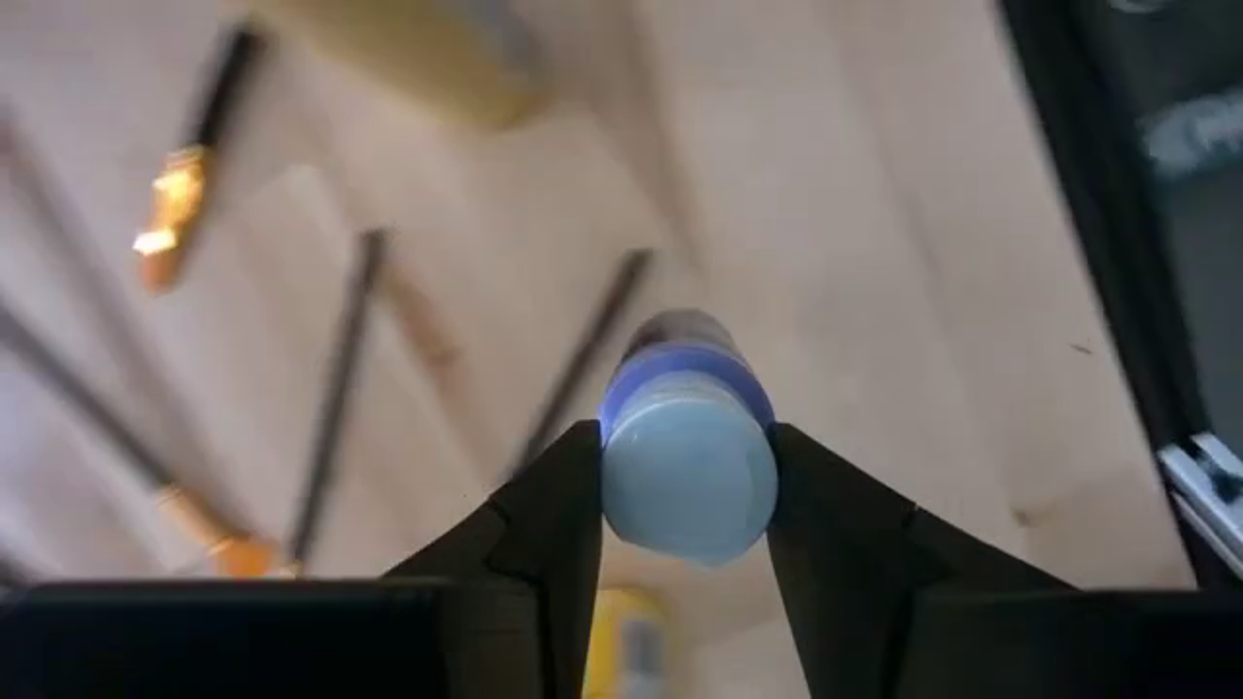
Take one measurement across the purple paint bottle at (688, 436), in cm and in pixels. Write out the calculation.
Real span ≈ 2.5 cm
Edge pixels: (601, 440), (768, 434)
Apparent span = √((768 - 601)² + (440 - 434)²) = 167 px
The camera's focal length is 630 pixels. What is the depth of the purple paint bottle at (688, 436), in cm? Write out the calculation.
Distance from the camera = focal length × real span / apparent span = 630 × 2.5 / 167 = 9.4 cm
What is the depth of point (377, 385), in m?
0.232
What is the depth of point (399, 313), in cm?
22.7
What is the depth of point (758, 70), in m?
0.209
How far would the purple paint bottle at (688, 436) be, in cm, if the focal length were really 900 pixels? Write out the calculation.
Distance from the camera = focal length × real span / apparent span = 900 × 2.5 / 167 = 13.5 cm
